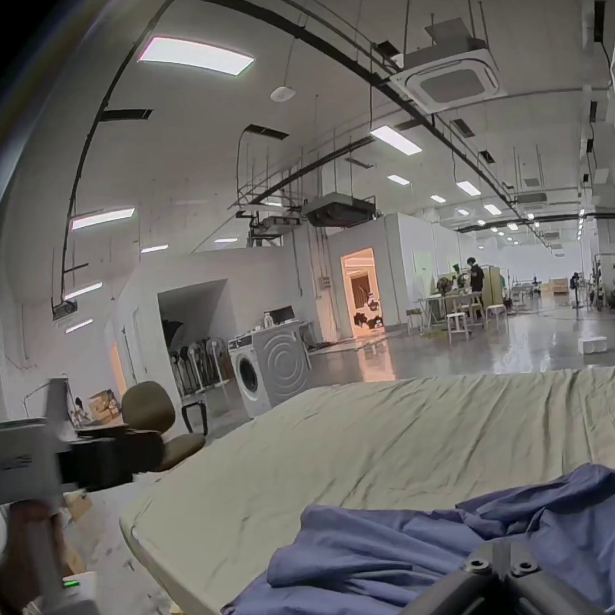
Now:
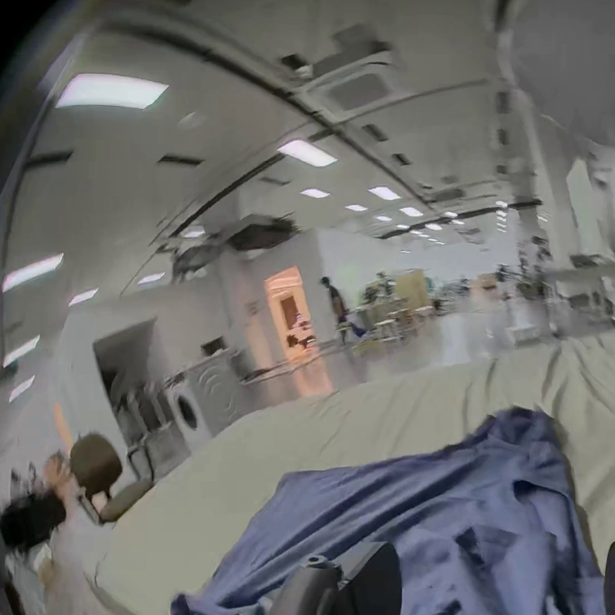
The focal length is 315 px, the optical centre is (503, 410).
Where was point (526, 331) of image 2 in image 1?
[596, 343]
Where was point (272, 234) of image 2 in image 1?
[352, 214]
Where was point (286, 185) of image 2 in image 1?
[370, 168]
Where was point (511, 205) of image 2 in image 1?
[591, 214]
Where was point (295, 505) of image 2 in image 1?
[365, 494]
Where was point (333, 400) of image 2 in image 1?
[406, 390]
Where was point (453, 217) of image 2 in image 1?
[532, 219]
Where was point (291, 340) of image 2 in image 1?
[359, 319]
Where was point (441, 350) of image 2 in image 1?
[507, 350]
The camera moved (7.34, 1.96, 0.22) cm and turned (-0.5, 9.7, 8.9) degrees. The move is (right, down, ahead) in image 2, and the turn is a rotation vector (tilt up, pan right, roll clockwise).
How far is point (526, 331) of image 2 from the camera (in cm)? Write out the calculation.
Match in image 1: (596, 343)
Lens distortion: small
With the camera's turn undone = (596, 343) rotated by (0.5, -9.7, -8.9) degrees = (529, 333)
Parallax in x = 529 − 526 = 3 px, too small to triangulate
Depth ≈ 347.4 cm
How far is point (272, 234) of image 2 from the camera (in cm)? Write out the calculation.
Match in image 1: (352, 214)
Lens distortion: too large to triangulate
Depth ≈ 504.8 cm
